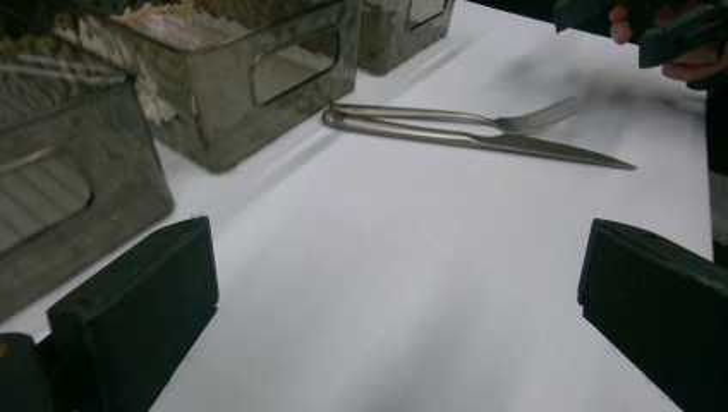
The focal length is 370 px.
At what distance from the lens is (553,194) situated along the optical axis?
0.246 m

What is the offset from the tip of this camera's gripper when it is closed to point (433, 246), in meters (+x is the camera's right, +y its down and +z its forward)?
(0.029, 0.015, 0.092)

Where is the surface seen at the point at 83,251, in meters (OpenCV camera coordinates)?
(-0.129, 0.021, 0.169)

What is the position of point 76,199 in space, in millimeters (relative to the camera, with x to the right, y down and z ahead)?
(-129, -3, 166)

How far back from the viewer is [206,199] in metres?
0.214

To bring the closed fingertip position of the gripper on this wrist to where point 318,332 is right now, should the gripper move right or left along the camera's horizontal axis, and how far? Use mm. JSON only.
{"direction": "left", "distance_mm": 30}

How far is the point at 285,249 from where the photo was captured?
0.195 meters

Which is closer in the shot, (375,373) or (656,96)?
(375,373)

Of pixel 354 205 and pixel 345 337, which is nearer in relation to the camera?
pixel 345 337

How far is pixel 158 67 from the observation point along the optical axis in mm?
192

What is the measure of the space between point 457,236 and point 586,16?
244 millimetres

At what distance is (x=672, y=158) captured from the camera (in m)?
0.287

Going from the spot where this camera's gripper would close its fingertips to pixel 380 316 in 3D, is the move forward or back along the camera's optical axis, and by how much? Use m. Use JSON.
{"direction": "forward", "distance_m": 0.060}

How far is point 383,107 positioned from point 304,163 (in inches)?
3.51

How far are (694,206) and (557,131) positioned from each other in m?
0.104

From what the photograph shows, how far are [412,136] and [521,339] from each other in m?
0.155

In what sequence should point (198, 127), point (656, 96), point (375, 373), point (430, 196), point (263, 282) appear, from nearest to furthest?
point (375, 373) < point (263, 282) < point (198, 127) < point (430, 196) < point (656, 96)

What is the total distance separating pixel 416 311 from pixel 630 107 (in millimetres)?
311

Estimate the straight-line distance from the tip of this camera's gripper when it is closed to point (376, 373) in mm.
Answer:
75

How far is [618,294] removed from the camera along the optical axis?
0.248 ft

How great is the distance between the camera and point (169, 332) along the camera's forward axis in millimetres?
67

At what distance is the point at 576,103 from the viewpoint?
1.102 feet

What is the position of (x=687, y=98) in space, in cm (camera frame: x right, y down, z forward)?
(31.9, -10.6, 36.4)

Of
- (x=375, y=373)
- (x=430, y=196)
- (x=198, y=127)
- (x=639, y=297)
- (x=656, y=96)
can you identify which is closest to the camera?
(x=639, y=297)

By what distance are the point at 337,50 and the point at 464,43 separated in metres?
0.198

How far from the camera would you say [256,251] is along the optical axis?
192 mm

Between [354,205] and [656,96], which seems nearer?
[354,205]
